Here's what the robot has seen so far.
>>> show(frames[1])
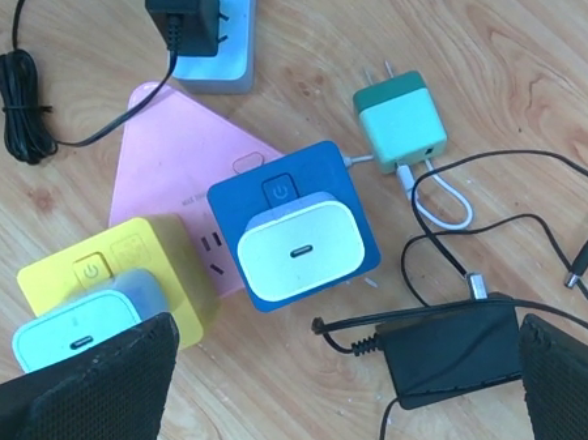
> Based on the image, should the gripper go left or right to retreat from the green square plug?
left
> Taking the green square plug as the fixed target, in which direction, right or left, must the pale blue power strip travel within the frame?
right
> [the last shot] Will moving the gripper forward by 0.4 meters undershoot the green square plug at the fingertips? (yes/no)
No
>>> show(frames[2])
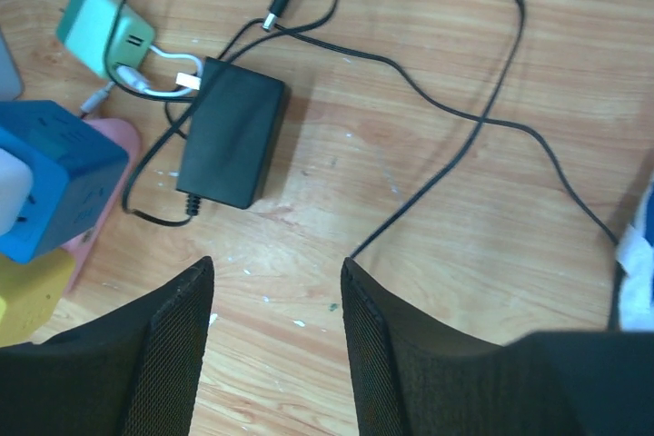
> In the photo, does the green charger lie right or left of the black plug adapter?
left
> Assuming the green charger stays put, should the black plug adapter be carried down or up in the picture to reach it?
up
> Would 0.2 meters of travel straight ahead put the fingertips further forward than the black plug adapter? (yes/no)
Yes
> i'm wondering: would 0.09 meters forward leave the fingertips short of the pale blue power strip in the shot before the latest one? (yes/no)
Yes
